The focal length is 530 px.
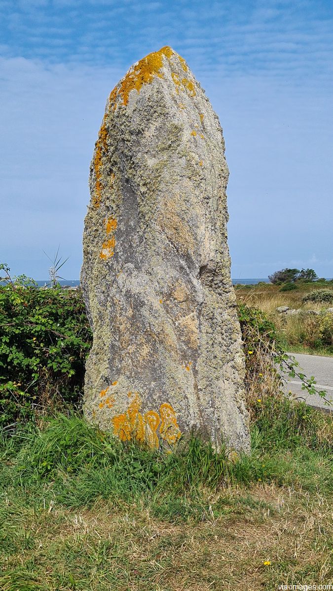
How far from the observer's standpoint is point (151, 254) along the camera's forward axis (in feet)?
14.3

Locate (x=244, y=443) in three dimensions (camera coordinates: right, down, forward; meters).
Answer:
(0.65, 1.23, 4.39)

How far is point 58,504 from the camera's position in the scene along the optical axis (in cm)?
378

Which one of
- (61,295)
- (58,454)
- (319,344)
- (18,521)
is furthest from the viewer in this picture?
(319,344)

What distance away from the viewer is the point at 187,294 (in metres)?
4.23

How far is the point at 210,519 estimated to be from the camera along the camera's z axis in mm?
3629

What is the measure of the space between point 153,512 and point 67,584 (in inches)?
32.2

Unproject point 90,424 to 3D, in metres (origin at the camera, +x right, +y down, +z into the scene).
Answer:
(-0.64, 1.09, 4.44)

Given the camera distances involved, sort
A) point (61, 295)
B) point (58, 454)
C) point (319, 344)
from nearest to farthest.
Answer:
point (58, 454) < point (61, 295) < point (319, 344)

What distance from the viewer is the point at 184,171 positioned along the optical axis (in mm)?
4312

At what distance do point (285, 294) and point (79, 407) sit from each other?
914 inches

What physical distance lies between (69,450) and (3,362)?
144 cm

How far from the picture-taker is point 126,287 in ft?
14.6

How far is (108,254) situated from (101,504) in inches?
81.0

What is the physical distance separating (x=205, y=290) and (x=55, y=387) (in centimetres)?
203

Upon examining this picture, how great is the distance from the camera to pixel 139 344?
4.31 m

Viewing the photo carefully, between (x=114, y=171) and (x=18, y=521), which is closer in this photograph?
(x=18, y=521)

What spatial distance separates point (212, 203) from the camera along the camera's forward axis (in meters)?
4.48

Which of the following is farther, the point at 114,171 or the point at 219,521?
the point at 114,171

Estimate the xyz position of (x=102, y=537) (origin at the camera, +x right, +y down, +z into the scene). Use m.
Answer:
(-0.41, 1.55, 3.37)

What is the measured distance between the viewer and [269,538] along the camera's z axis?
3469 mm

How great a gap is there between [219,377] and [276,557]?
1447 millimetres
